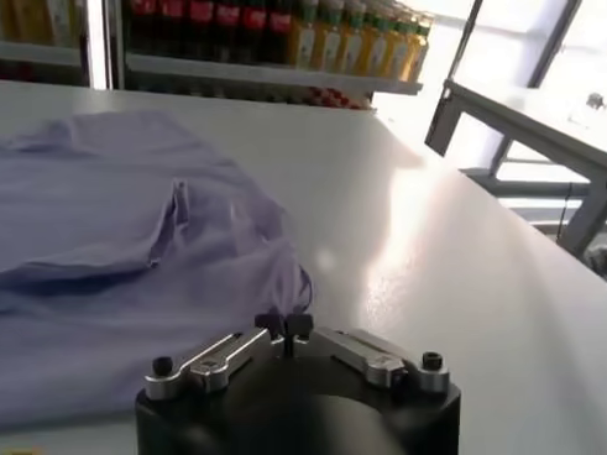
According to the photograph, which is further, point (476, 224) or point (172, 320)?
point (476, 224)

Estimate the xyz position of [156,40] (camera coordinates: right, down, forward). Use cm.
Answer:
(-38.3, -48.6, 103.9)

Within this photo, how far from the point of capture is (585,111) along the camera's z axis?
1.077 meters

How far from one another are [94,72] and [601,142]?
108.2 cm

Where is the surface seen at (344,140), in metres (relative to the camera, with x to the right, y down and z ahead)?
(0.056, -0.123, 0.586)

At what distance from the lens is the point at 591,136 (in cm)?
86.1

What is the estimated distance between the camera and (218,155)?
0.447 m

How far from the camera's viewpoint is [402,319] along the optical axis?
302mm

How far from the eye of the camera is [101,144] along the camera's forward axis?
41.8cm

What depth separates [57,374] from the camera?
0.192 metres

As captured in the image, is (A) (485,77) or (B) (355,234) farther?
(A) (485,77)

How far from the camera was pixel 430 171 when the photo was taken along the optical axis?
0.549 m

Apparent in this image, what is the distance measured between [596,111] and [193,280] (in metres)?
1.153

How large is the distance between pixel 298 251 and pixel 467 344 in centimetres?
14.4

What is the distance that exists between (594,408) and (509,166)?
8.462 ft

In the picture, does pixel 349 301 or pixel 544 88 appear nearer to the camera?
pixel 349 301

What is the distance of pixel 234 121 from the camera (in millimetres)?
564

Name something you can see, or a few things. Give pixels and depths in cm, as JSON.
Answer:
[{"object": "T-shirt", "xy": [35, 234], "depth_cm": 28.3}]
